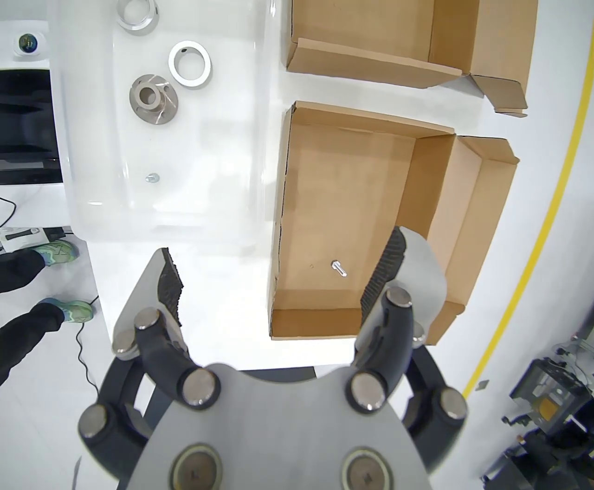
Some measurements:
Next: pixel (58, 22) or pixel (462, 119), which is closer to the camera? pixel (58, 22)
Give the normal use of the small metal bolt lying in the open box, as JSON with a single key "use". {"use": "fastening parts together"}
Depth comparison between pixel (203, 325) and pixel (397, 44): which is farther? pixel (203, 325)
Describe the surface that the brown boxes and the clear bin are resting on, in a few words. A plain white tabletop
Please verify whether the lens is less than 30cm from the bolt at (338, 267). no
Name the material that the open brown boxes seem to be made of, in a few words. Cardboard
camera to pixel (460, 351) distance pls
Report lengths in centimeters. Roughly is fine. 164cm
